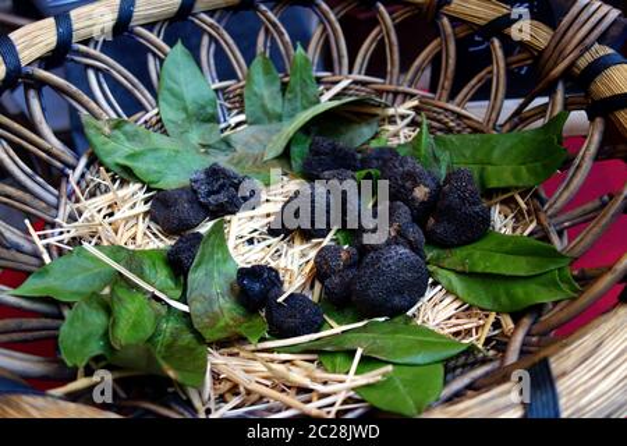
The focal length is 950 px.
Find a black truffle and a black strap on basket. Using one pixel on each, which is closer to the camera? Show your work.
Black truffle: at (459, 212), depth ≈ 57.5 cm
Black strap on basket: at (542, 392), depth ≈ 45.7 cm
Depths: 45.7 < 57.5
Answer: black strap on basket
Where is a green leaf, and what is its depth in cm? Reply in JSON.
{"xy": [389, 343], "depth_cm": 53.0}
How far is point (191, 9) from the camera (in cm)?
68.8
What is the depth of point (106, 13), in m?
0.656
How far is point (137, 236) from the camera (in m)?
0.620
